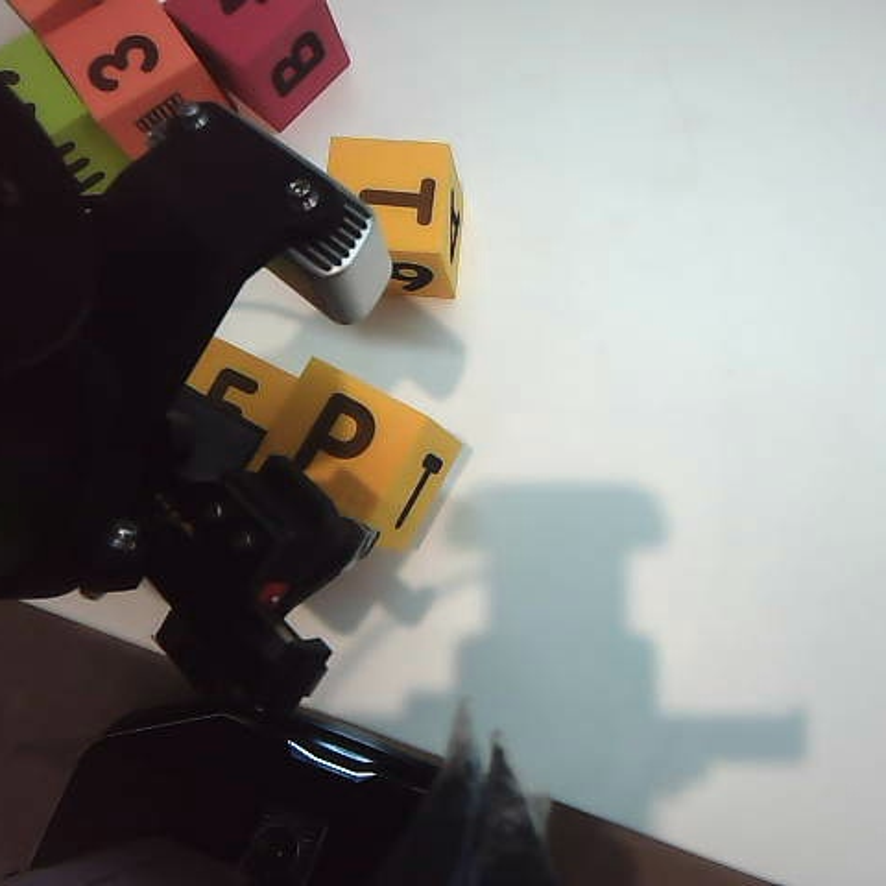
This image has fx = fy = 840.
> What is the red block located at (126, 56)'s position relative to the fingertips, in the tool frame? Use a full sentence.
Reaching the red block located at (126, 56) means the fingers travel 18.5 centimetres left, 3.3 centimetres up and 33.0 centimetres forward.
